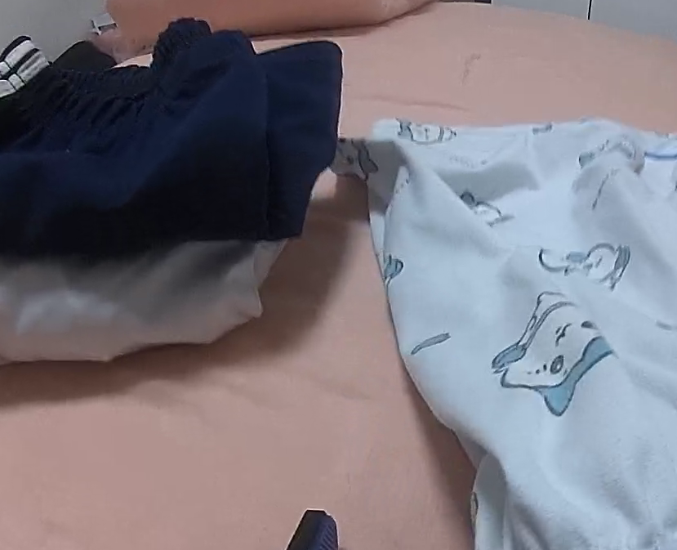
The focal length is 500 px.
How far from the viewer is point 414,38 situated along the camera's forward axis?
2.405 feet

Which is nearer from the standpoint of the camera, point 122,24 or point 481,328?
point 481,328

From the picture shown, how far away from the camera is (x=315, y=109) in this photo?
0.675ft

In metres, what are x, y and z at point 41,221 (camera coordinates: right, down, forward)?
(-0.099, -0.023, 0.146)

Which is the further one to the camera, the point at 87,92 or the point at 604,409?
the point at 87,92

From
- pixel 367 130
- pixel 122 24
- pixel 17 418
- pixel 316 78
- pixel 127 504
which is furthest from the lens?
pixel 122 24

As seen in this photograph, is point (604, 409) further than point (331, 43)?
No

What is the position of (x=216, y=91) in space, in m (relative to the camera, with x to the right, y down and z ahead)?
(-0.044, -0.065, 0.164)

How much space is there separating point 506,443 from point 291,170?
0.400 feet

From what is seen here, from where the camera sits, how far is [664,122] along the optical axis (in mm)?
406

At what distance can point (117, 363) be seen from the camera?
18.7 cm

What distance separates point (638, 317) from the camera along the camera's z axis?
0.450 ft

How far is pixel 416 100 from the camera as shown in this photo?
440 mm

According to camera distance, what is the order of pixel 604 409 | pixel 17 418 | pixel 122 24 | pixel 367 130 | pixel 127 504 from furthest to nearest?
1. pixel 122 24
2. pixel 367 130
3. pixel 17 418
4. pixel 127 504
5. pixel 604 409

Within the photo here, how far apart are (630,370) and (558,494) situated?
54 millimetres

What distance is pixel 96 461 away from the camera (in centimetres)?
15.1

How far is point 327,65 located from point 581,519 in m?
0.21

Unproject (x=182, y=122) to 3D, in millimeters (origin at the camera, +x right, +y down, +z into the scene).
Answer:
(-55, -55, 164)

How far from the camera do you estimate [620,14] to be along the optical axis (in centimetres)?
159.1

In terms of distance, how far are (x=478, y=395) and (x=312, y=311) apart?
94 millimetres

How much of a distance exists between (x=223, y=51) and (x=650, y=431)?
7.53 inches

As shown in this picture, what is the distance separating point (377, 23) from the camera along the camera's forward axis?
0.86m

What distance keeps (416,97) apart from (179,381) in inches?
14.30
